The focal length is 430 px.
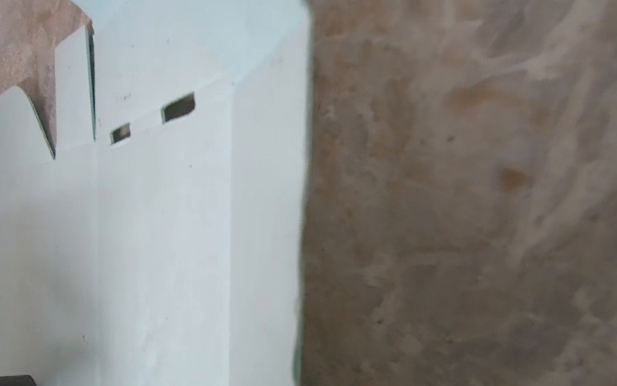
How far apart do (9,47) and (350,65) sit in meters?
0.227

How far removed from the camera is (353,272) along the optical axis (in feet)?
0.343

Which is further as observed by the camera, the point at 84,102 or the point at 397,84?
the point at 84,102

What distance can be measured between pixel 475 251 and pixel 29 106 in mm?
222

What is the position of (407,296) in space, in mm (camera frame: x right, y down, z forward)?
(21, 22, 97)

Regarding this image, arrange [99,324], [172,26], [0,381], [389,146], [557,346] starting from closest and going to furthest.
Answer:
[557,346] → [389,146] → [172,26] → [99,324] → [0,381]

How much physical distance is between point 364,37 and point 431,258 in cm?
5.0

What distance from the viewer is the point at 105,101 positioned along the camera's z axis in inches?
6.35

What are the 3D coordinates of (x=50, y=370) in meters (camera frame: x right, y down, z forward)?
(-0.129, 0.082, 0.190)

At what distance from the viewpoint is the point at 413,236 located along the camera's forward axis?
0.097 metres

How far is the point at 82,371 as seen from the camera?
6.62 inches

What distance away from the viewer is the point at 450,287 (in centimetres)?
9.2

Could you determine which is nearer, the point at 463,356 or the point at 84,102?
the point at 463,356

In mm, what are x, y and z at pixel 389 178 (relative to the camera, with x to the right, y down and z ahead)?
(17, -2, 101)

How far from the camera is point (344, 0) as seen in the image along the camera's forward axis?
0.362ft

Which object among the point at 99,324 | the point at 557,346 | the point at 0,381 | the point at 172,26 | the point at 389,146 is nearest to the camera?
the point at 557,346

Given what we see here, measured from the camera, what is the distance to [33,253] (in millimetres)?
205

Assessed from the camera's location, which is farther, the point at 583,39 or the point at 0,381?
the point at 0,381

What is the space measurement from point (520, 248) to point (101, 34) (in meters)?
0.159

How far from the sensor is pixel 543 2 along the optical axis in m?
0.088

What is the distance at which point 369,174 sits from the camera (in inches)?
4.09

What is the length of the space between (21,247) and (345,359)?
0.202 m

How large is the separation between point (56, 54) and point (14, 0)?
6.8cm
